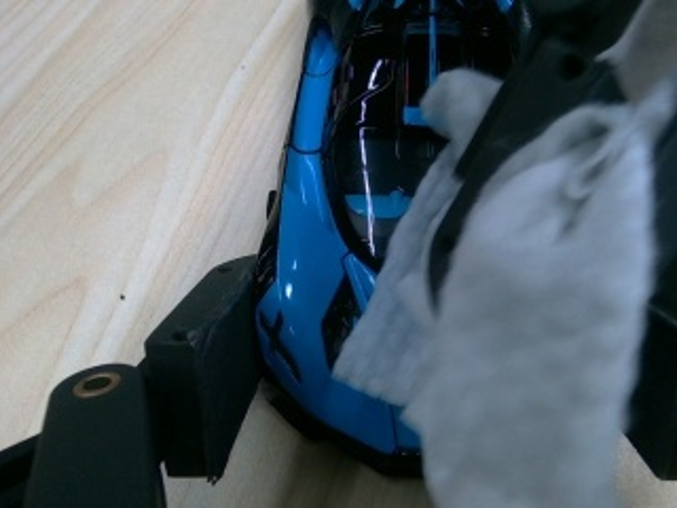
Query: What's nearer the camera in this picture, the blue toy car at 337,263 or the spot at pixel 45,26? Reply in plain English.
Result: Of the blue toy car at 337,263 and the spot at pixel 45,26, nearest the camera position is the blue toy car at 337,263.
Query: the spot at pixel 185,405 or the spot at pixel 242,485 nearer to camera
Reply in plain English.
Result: Measured from the camera, the closer of the spot at pixel 185,405 and the spot at pixel 242,485 is the spot at pixel 185,405.
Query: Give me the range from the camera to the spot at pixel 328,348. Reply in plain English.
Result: Seen from the camera, the spot at pixel 328,348 lies at a depth of 0.075 metres.
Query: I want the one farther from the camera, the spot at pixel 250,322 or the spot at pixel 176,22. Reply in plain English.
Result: Measured from the camera, the farther of the spot at pixel 250,322 and the spot at pixel 176,22 is the spot at pixel 176,22.
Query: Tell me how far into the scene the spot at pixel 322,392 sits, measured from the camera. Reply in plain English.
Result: Looking through the camera, the spot at pixel 322,392 is about 0.074 metres away.
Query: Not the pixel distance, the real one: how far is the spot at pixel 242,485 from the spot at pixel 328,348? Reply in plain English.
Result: Taking depth into account, the spot at pixel 242,485 and the spot at pixel 328,348 are 0.042 metres apart.
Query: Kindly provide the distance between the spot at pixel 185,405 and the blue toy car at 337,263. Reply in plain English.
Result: A string stretched from the spot at pixel 185,405 to the blue toy car at 337,263 would measure 0.032 metres.
